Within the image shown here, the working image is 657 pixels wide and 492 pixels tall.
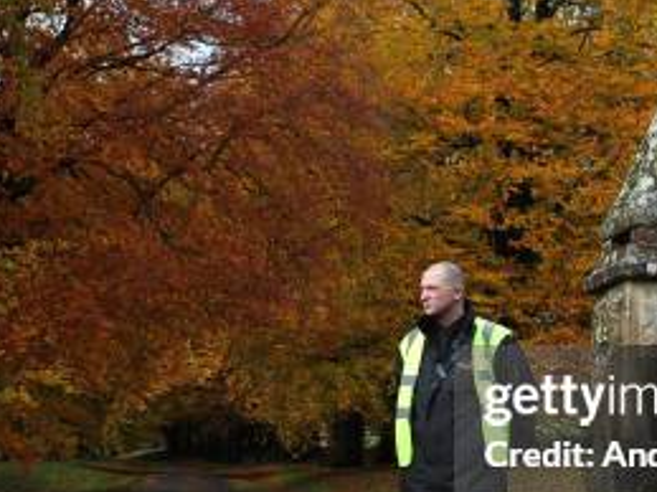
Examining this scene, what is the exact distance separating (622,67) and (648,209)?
15.8 metres

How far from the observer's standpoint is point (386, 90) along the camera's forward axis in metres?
21.5

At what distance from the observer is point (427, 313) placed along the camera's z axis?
257 inches

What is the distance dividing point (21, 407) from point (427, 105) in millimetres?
8385

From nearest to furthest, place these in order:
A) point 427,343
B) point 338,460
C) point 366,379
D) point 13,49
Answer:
point 427,343
point 13,49
point 366,379
point 338,460

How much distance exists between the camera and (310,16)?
1924cm

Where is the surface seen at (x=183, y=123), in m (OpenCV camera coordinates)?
(-2.10, -1.79, 18.53)

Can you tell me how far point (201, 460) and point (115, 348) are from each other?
34086mm

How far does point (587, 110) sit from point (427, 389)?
1535 centimetres

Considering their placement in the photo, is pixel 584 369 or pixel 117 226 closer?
pixel 584 369

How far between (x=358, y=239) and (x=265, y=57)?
409 centimetres

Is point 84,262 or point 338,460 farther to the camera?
point 338,460

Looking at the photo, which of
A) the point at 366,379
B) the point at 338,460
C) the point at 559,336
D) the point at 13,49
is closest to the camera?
the point at 13,49

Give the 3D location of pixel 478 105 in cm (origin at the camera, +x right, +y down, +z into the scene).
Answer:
(250, -235, 2133)

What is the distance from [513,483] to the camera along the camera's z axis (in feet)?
23.2

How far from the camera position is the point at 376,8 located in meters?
23.0

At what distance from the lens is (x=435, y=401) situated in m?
6.40

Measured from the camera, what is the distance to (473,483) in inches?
248

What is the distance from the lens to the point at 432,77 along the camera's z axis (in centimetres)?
2242

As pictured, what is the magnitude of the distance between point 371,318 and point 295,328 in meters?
1.45

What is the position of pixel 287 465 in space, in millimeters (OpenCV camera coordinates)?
(-1348, 7276, 42286)

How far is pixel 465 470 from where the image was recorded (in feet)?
20.7
